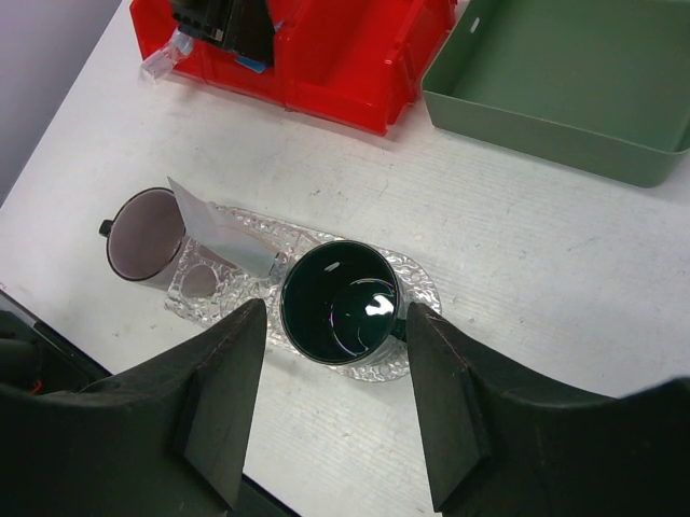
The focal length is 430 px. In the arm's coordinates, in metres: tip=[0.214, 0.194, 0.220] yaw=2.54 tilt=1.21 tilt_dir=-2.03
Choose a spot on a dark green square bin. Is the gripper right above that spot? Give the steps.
Dark green square bin: at (576, 83)
Spot straight below the gripper: (434, 360)
Offset right in the picture ≈ 0.140 m
Offset up in the picture ≈ 0.234 m
Picture right, in the arm's axes = (cos(yaw), sin(yaw)) = (cos(2.54), sin(2.54)) = (-0.824, 0.566)
Picture up, in the arm's axes = (-sin(yaw), cos(yaw)) = (-0.566, -0.824)
Move = offset right × picture right + offset up × picture up = 0.140 × (-0.824, 0.566) + 0.234 × (-0.566, -0.824) = (-0.248, -0.114) m
Goal = tip + move = (0.214, 0.194) + (-0.248, -0.114) = (-0.034, 0.080) m
Distance to move = √((-0.248)² + (-0.114)²) = 0.273 m
Lined up (within 0.02 m)? 0.273 ≥ 0.02, so no
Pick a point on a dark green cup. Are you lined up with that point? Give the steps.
Dark green cup: at (343, 306)
Spot straight below the gripper: (434, 360)
Offset right in the picture ≈ -0.073 m
Offset up in the picture ≈ 0.047 m
Picture right, in the arm's axes = (cos(yaw), sin(yaw)) = (cos(2.54), sin(2.54)) = (-0.824, 0.566)
Picture up, in the arm's axes = (-sin(yaw), cos(yaw)) = (-0.566, -0.824)
Move = offset right × picture right + offset up × picture up = -0.073 × (-0.824, 0.566) + 0.047 × (-0.566, -0.824) = (0.034, -0.080) m
Goal = tip + move = (0.214, 0.194) + (0.034, -0.080) = (0.248, 0.114) m
Distance to move = √(0.034² + (-0.080)²) = 0.087 m
Lined up (within 0.02 m)? 0.087 ≥ 0.02, so no
